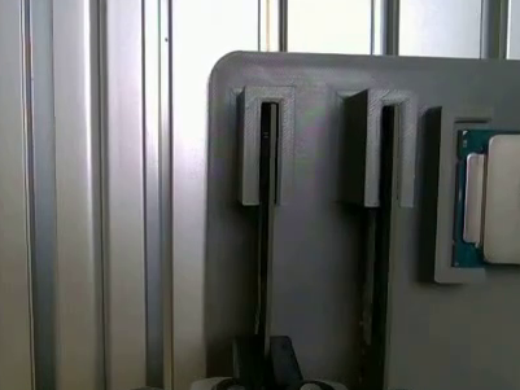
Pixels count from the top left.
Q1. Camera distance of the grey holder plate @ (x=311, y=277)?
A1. 0.175 meters

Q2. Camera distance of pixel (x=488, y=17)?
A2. 0.191 meters

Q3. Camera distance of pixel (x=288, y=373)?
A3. 0.125 meters

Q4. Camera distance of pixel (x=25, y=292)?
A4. 0.169 meters

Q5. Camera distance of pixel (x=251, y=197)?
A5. 0.150 meters

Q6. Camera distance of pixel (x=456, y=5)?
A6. 0.185 meters

